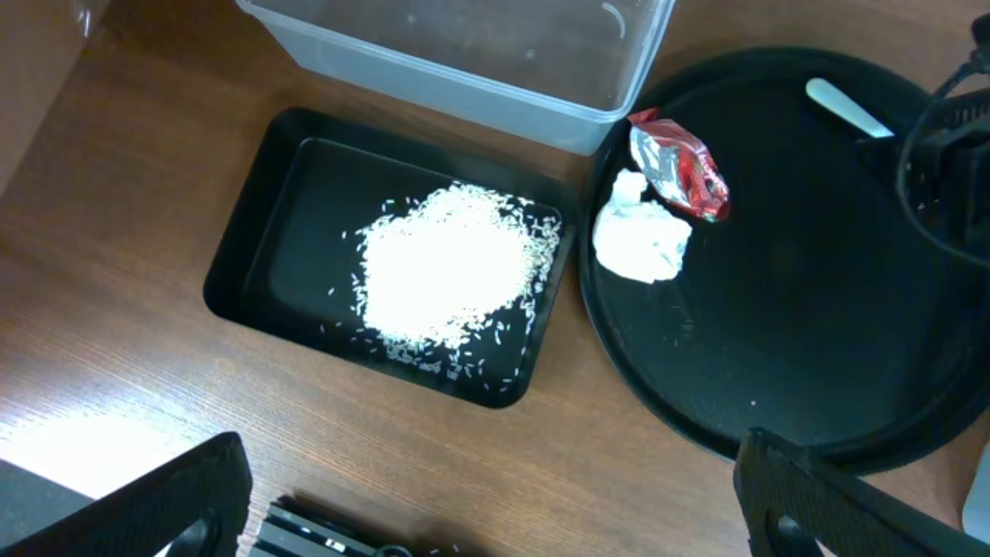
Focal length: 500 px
Q: From the spot where the gripper fingertips meet, where is the red wrapper? I want three numbers in centimeters, along the camera axes x forward, y right, z down.
A: (31.2, 14.4, -13.4)
